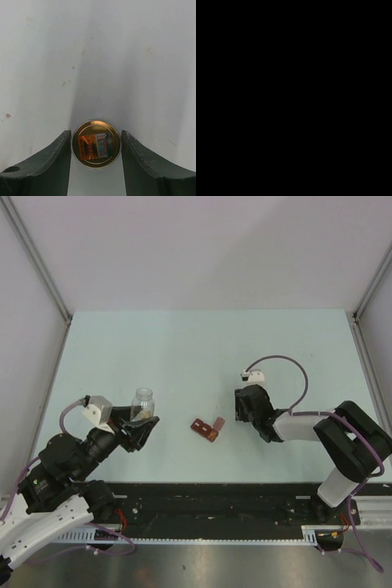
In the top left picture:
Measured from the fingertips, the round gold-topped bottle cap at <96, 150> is 1.4 centimetres away.
